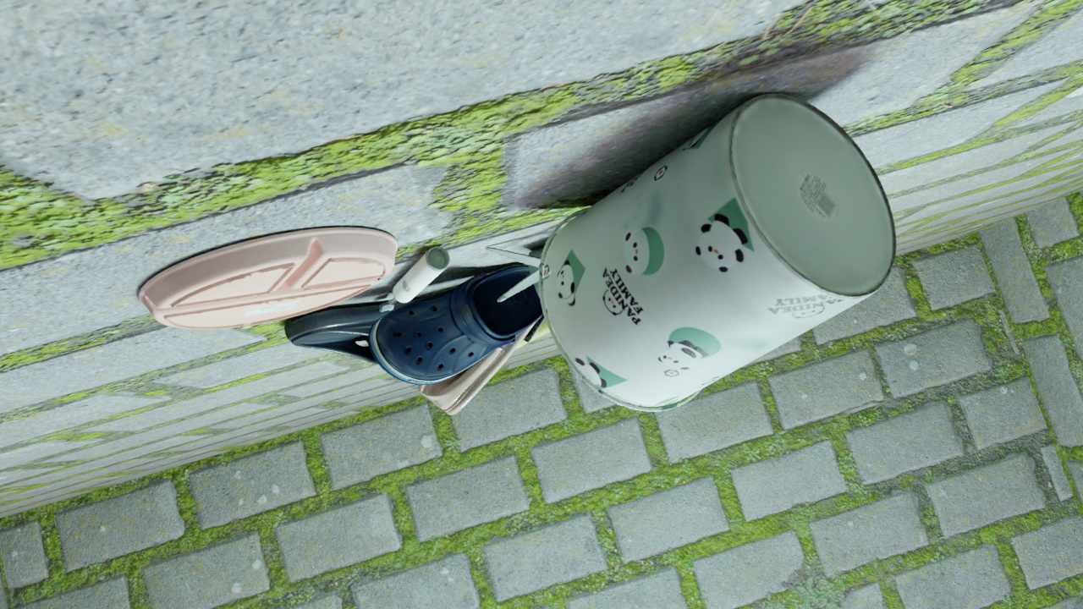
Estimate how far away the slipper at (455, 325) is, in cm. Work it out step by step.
Edges: (375, 360), (538, 296)
Actual size parallel to the image plane ≈ 21.7 cm
Size in pixels = √((538 - 375)² + (360 - 296)²) = 175 px
Focal length ≈ 780 px
Distance = focal length · actual size / size in pixels = 780 · 21.7 / 175 = 96.7 cm
